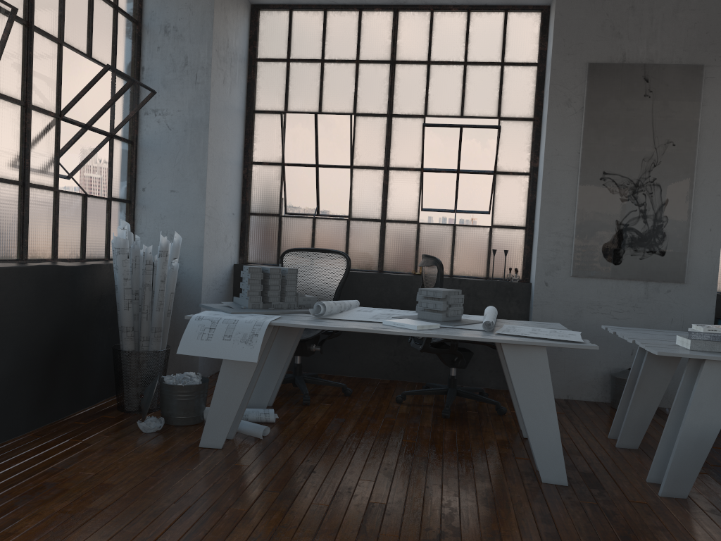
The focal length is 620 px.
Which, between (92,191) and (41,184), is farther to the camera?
(92,191)

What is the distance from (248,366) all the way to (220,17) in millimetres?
2962

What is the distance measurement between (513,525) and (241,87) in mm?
4213

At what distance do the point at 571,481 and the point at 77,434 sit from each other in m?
2.60

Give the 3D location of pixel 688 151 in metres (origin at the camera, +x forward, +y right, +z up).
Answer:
(4.72, 2.49, 1.04)

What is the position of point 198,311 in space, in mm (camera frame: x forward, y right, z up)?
(4798, -1248, -177)

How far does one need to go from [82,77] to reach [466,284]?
19.0 meters

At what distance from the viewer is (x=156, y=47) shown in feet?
15.5

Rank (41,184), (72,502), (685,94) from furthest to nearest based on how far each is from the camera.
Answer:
(685,94), (41,184), (72,502)

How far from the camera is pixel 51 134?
383 cm

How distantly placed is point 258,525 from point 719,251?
13.4 ft

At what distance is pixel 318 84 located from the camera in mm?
5435

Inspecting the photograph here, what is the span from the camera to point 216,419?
10.7ft

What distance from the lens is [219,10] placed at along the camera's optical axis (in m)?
4.76

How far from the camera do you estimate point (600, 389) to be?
492 cm

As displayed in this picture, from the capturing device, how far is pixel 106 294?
4.05 metres

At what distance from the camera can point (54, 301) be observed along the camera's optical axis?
11.6ft

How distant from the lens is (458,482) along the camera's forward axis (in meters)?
3.01

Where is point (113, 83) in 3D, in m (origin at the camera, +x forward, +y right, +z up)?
(4.00, -1.58, 1.31)

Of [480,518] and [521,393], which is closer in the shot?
[480,518]

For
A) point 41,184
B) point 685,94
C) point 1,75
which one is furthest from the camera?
point 685,94

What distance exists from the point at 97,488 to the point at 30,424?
0.97 metres

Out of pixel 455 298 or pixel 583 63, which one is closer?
pixel 455 298
